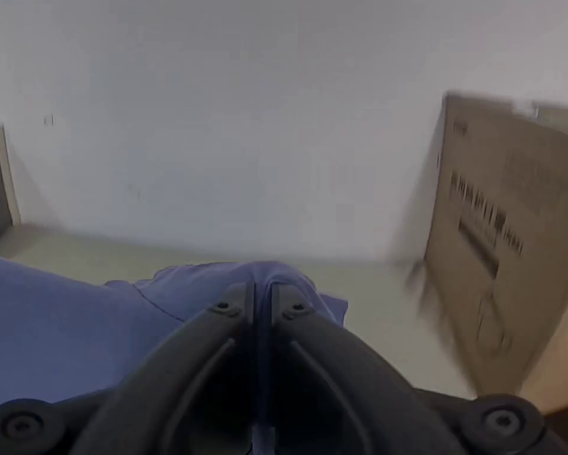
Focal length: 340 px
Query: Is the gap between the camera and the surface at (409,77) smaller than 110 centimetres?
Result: yes
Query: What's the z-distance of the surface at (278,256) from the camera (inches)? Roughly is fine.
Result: approx. 42 inches
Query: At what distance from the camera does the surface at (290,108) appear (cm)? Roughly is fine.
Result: approx. 86 centimetres
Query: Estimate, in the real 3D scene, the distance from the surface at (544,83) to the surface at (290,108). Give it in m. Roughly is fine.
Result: approx. 0.79 metres
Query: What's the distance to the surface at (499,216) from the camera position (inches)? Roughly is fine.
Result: approx. 23 inches
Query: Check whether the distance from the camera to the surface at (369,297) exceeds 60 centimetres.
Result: yes
